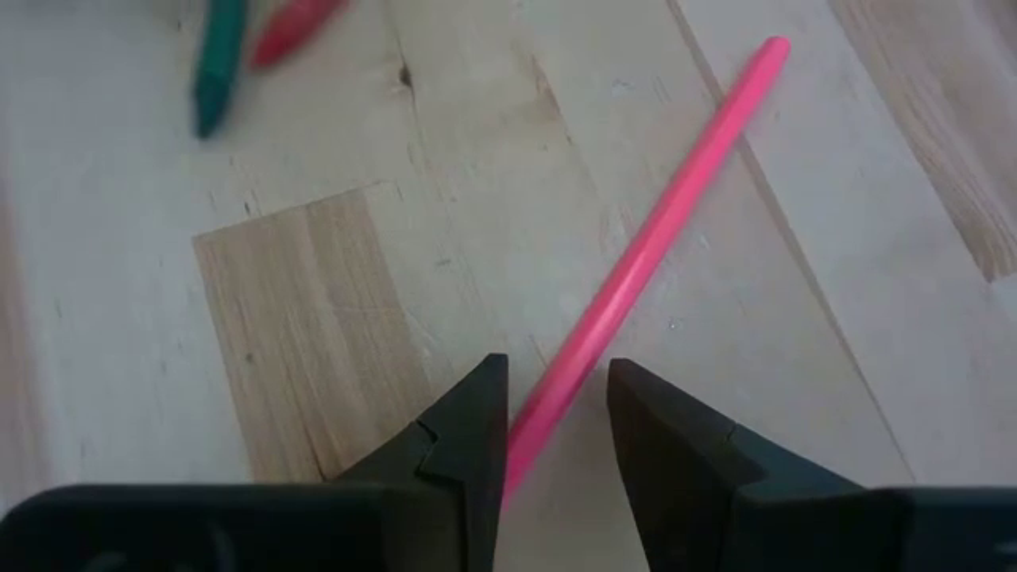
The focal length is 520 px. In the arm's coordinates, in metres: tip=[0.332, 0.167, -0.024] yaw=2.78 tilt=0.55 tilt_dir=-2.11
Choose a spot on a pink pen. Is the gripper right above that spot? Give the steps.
Pink pen: at (549, 417)
Spot straight below the gripper: (560, 378)
Offset right in the picture ~ -0.003 m
Offset up in the picture ~ -0.008 m
Picture right, in the arm's axes = (cos(yaw), sin(yaw)) = (cos(2.78), sin(2.78)) = (-0.935, 0.354)
Picture up, in the arm's axes = (-sin(yaw), cos(yaw)) = (-0.354, -0.935)
Move = offset right * picture right + offset up * picture up = -0.003 * (-0.935, 0.354) + (-0.008) * (-0.354, -0.935) = (0.006, 0.006) m
New position = tip + move = (0.332, 0.167) + (0.006, 0.006) = (0.338, 0.173) m
Length of the move = sqrt(0.006**2 + 0.006**2) = 0.008 m
Lined up (within 0.02 m)? 0.008 < 0.02, so yes
